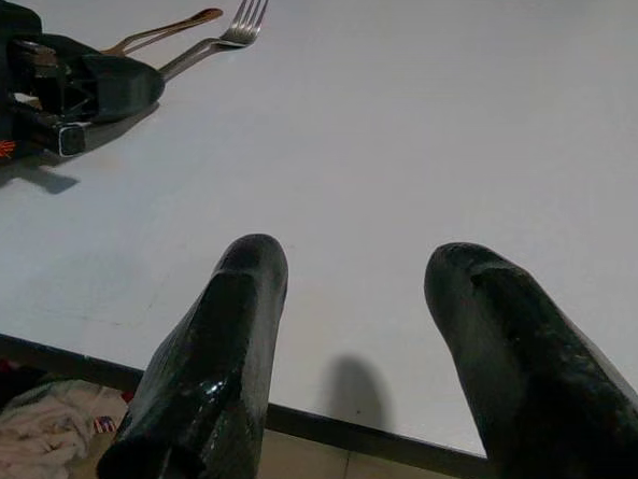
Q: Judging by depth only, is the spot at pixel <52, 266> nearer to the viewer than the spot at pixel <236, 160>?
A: yes
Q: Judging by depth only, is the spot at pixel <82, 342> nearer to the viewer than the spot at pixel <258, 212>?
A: yes
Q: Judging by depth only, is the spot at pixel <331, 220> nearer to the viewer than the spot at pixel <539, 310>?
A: no
